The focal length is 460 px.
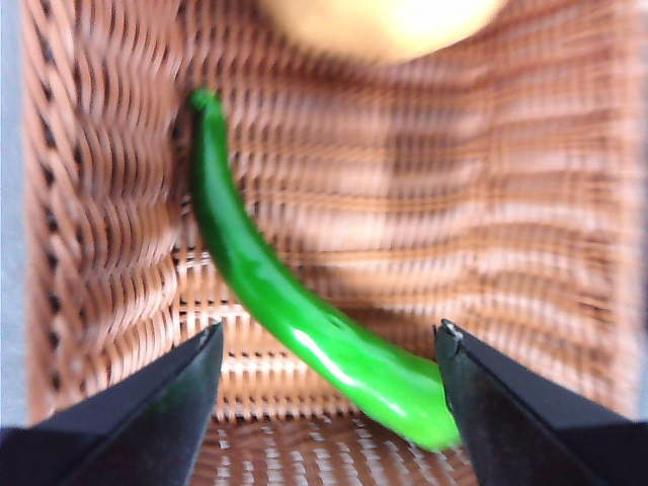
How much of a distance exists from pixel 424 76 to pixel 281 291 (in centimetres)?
11.8

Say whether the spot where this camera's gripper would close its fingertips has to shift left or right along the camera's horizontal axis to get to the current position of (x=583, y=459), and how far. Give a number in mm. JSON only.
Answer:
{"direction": "right", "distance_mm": 37}

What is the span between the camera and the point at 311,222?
0.203 m

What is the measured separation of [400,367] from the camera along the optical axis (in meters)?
0.177

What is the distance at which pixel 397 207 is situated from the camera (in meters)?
0.212

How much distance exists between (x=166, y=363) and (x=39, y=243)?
5.2 centimetres

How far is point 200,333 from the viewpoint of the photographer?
4.72 inches

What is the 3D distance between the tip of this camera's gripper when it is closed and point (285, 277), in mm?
48

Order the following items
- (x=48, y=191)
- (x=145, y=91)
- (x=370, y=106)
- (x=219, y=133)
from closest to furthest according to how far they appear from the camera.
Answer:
1. (x=48, y=191)
2. (x=145, y=91)
3. (x=219, y=133)
4. (x=370, y=106)

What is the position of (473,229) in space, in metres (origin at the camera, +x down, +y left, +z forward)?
(-0.007, -0.067, 0.218)

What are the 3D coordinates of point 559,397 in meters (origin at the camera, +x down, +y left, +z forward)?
(0.029, -0.043, 0.087)

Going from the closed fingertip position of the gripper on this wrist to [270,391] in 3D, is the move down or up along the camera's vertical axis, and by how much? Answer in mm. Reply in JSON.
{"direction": "down", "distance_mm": 38}

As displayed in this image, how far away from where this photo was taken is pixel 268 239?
199 millimetres

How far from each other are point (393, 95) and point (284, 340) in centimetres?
11.8

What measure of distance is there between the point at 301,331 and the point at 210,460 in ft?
0.199

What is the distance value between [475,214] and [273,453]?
0.450ft

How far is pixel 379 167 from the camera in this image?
8.21 inches

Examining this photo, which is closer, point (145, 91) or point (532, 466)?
point (532, 466)

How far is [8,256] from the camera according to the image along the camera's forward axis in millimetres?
183

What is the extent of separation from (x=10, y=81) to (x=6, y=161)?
0.031 m

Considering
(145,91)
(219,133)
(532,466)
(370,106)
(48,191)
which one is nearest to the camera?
(532,466)

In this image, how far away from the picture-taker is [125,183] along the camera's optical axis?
14.9 cm

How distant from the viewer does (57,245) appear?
124 millimetres

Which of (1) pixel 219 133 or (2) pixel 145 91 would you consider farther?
(1) pixel 219 133

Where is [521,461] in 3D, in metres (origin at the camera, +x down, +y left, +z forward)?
(0.040, -0.035, 0.085)

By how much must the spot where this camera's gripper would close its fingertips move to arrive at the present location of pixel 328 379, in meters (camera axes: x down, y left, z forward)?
(0.025, 0.001, 0.044)

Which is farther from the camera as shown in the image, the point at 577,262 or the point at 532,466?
the point at 577,262
